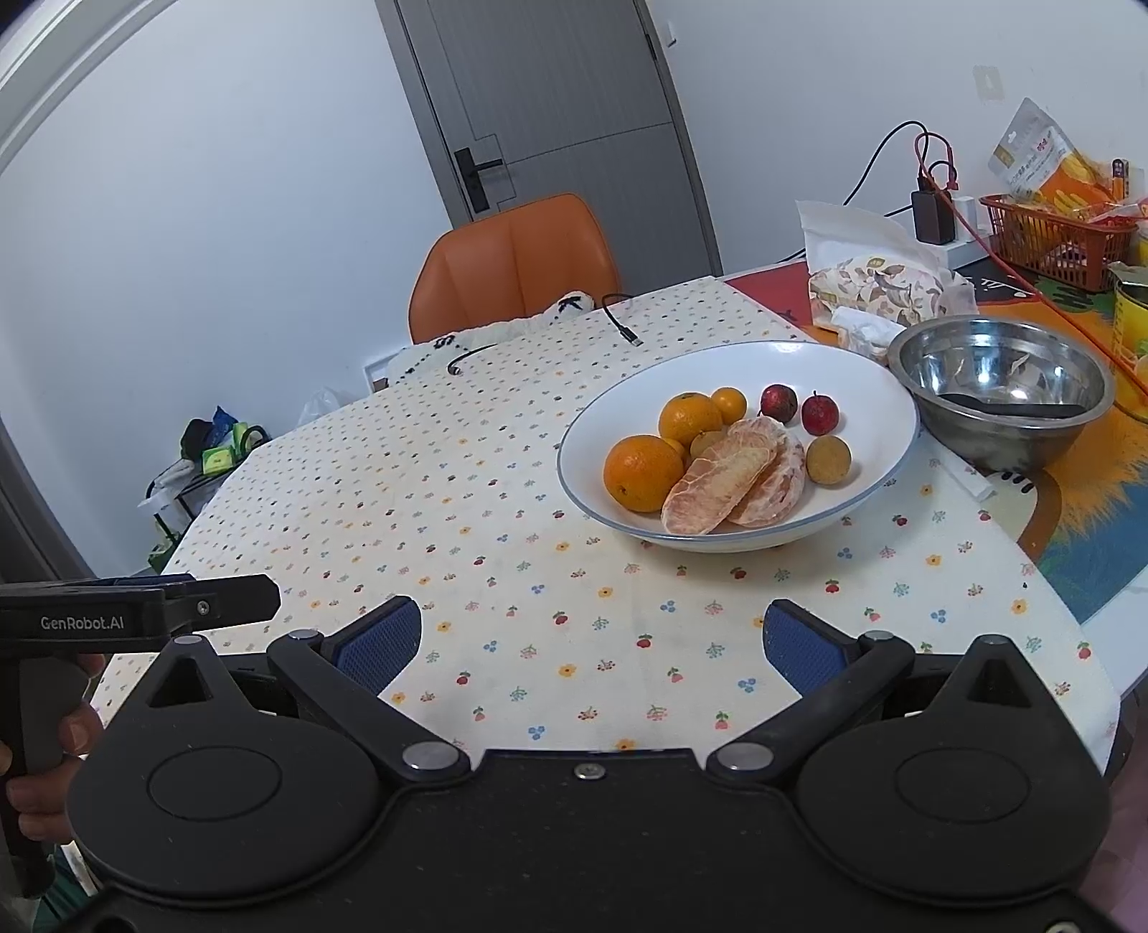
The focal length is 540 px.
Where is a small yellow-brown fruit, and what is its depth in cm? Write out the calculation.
Pixel: (829, 461)
Edges: (827, 435), (830, 486)
Size in pixels = sqrt((830 - 827)^2 + (486 - 435)^2) = 51 px
Physical size: about 2.6 cm
Depth = focal length * physical size / size in pixels = 540 * 2.6 / 51 = 27.5 cm
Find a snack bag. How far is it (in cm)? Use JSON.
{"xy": [875, 287], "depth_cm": 37.2}
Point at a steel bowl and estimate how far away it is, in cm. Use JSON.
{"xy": [1000, 398], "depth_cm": 26.8}
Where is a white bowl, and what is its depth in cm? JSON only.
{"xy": [889, 402], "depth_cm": 26.9}
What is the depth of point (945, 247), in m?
0.497
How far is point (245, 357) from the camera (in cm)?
170.7
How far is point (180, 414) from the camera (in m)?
1.737
